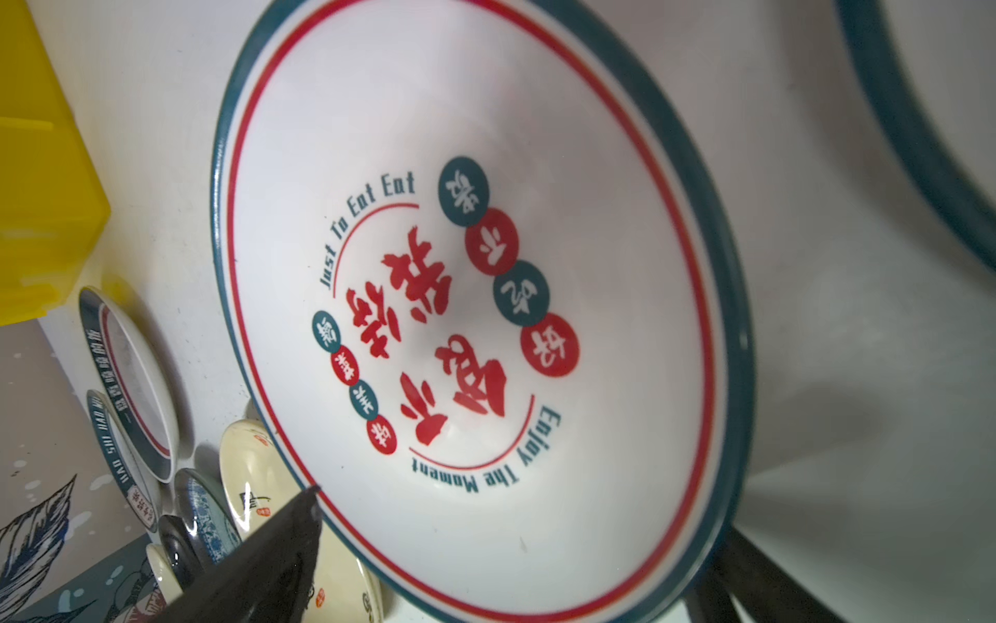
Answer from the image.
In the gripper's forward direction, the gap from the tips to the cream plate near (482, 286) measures 4 centimeters.
